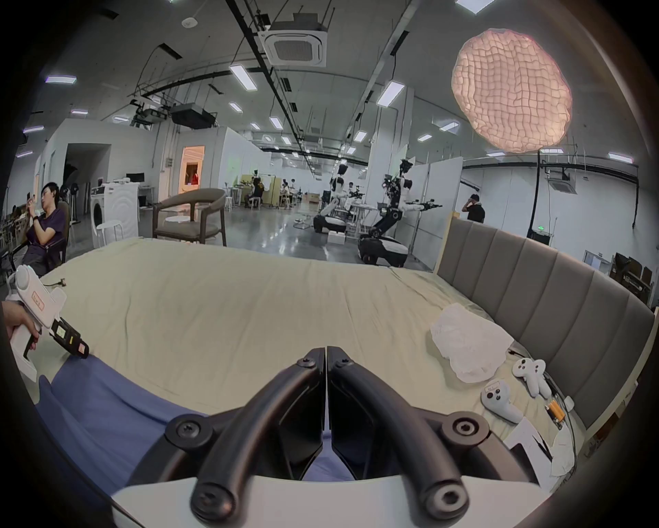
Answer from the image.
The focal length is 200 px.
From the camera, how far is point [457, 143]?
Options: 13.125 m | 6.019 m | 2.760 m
6.019 m
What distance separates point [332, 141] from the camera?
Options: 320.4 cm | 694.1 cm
694.1 cm
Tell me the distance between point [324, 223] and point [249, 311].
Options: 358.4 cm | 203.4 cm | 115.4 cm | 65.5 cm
358.4 cm
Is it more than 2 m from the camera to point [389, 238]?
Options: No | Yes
Yes
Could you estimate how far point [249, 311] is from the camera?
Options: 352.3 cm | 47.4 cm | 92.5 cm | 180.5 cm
47.4 cm
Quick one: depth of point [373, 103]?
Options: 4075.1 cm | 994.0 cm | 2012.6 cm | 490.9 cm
490.9 cm
